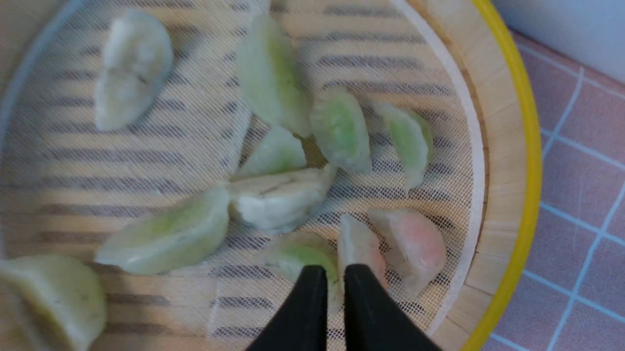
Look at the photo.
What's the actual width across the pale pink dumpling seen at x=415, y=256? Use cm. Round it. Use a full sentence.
The real-world width of the pale pink dumpling seen at x=415, y=256 is close to 3 cm.

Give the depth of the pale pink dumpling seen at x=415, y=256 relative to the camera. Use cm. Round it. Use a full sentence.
The camera sees the pale pink dumpling seen at x=415, y=256 at a depth of 22 cm.

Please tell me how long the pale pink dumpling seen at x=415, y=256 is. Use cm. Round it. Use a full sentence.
Measured along its longest side, the pale pink dumpling seen at x=415, y=256 is about 4 cm.

